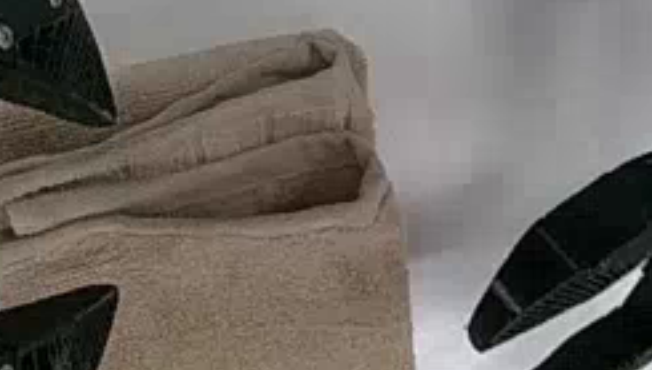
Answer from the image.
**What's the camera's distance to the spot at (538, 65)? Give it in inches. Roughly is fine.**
It's 13 inches away.

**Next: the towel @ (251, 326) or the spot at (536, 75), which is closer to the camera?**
The towel @ (251, 326) is in front.

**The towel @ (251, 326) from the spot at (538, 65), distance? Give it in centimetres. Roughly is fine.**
22 centimetres or so.

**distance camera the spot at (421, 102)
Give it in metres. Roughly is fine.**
I'd estimate 0.31 metres.

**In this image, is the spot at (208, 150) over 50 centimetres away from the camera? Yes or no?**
No.

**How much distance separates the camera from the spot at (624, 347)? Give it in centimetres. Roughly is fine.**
29 centimetres or so.

